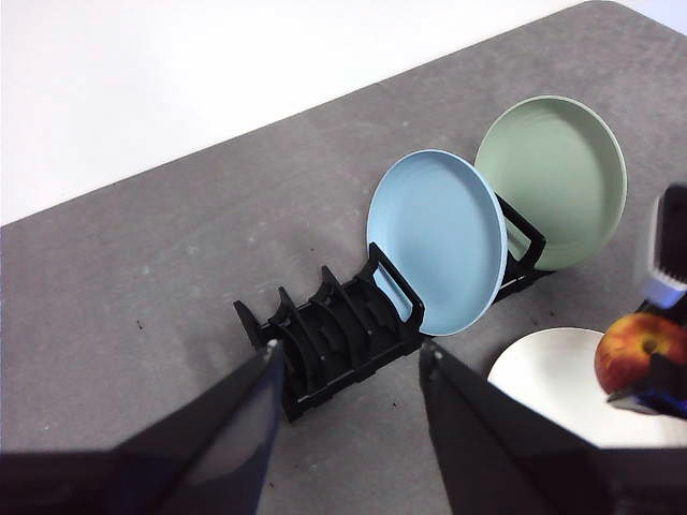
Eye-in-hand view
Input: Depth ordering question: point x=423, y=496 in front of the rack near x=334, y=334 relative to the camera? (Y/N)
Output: Y
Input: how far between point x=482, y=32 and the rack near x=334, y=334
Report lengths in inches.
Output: 28.6 inches
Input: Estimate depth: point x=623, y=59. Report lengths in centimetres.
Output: 89.9 centimetres
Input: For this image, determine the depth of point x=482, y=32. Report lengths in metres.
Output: 0.971 metres
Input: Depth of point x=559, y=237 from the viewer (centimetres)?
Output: 57.7 centimetres
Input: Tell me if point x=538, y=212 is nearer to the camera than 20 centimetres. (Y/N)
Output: N
